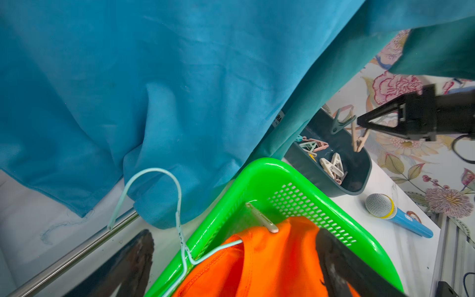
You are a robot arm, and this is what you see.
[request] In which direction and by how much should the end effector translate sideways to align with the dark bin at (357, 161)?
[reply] 30.3 centimetres right
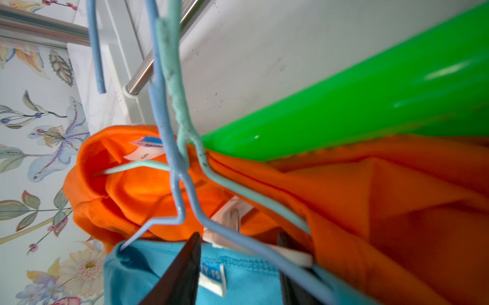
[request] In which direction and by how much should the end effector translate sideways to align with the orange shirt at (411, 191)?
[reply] 6.8 centimetres right
